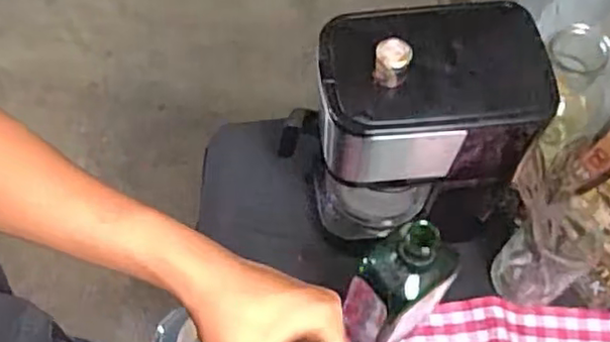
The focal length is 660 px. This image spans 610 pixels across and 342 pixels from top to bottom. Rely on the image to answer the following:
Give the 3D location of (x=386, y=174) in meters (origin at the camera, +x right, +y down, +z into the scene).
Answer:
(0.074, 0.003, 0.626)

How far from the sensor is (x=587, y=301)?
76.1cm

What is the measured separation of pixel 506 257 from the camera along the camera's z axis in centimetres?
77.0

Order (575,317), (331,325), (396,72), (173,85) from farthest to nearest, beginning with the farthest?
(173,85) > (575,317) > (396,72) > (331,325)

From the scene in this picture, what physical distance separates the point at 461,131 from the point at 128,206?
0.307 meters

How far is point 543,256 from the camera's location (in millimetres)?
660

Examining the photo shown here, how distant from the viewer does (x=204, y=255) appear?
0.392 meters

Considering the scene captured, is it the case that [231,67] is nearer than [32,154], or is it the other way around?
[32,154]

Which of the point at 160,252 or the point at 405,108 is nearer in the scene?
the point at 160,252

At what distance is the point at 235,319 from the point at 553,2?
0.801m

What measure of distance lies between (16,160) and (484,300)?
54.5 cm

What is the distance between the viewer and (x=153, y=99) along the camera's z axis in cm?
180.1

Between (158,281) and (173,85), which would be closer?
(158,281)

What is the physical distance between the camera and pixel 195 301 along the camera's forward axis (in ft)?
1.258

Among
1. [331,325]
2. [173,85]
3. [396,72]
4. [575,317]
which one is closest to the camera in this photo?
[331,325]

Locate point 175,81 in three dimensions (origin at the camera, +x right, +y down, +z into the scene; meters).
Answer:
(-0.360, -0.247, 1.814)

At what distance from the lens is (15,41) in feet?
6.234

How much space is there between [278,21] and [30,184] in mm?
1673

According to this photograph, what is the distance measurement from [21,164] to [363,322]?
44.6 centimetres

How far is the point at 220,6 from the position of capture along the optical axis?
1.978 meters

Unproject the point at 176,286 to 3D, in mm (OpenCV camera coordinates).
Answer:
(-77, 69, 387)

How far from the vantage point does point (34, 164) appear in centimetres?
39.7

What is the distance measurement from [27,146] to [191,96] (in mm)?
1412
